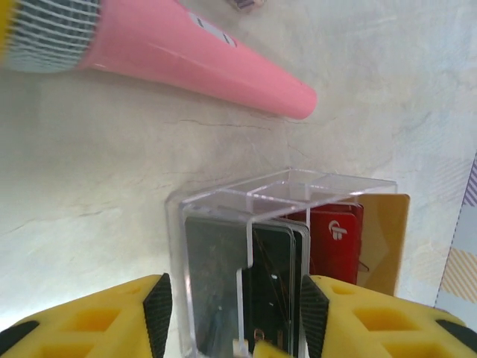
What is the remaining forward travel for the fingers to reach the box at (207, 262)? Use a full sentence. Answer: In the pointing direction, the distance still to close between the jaws and the box at (207, 262) is 49 mm.
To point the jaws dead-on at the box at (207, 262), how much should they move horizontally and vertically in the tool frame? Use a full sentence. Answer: It's 14 mm left and 32 mm down in the gripper's frame.
